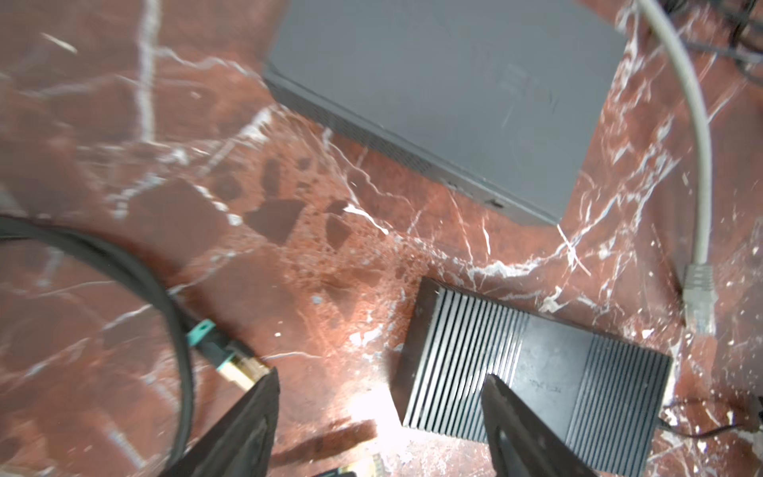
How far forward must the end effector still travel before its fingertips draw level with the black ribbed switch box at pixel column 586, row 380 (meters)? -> 0.032 m
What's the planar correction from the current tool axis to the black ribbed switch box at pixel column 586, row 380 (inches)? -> right: 4.4 in / down: 1.5 in
